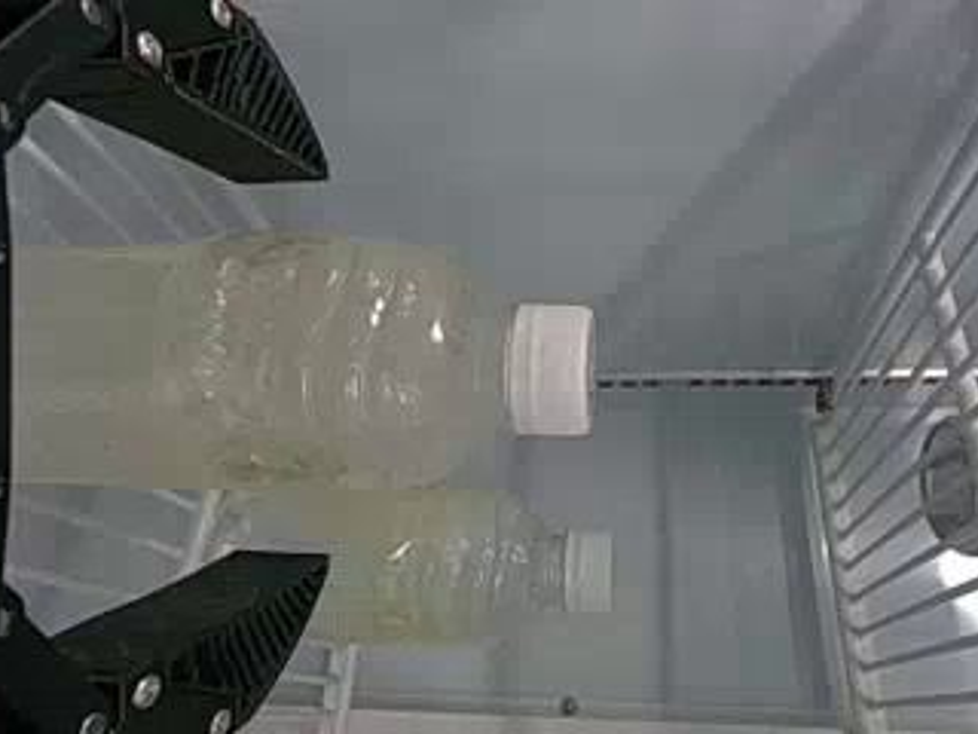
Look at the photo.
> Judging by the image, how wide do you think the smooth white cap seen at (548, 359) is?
1.8 centimetres
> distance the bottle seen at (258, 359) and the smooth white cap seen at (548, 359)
5.9 centimetres
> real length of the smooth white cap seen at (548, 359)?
2.9 centimetres
